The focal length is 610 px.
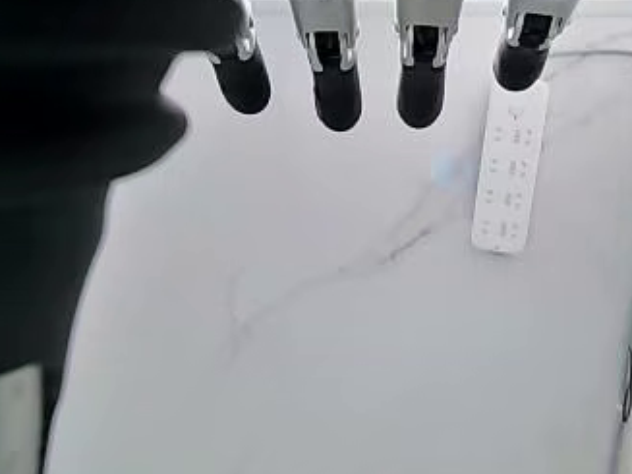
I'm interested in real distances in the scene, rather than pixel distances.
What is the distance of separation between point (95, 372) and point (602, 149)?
32.54 inches

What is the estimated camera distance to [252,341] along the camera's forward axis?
918 mm

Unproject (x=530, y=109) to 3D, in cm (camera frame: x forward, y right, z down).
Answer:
(69.1, 25.5, -15.0)

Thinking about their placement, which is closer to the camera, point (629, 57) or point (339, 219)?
point (629, 57)

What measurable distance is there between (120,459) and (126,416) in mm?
77

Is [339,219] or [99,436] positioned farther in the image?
[99,436]

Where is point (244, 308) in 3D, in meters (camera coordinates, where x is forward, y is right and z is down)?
(0.911, -0.102, 0.106)

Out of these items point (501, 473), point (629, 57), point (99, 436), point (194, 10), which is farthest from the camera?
point (99, 436)

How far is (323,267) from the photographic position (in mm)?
855

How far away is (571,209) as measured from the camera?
720 millimetres

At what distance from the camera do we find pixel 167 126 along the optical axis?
6.8 centimetres

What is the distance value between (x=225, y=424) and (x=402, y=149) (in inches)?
19.86

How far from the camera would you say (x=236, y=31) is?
78 mm

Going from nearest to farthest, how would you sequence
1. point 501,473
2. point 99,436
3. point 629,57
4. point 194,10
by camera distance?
point 194,10
point 629,57
point 501,473
point 99,436

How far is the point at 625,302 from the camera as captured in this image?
0.72m

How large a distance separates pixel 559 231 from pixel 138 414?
70.6cm

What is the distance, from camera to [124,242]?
955 mm

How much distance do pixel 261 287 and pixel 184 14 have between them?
840 millimetres

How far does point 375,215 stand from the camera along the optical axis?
814 mm

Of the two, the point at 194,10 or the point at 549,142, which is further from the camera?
the point at 549,142

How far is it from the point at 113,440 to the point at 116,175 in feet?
3.51

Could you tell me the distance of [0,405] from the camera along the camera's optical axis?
0.06m

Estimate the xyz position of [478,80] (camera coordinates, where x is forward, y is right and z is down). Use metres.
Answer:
(0.727, 0.202, -0.193)
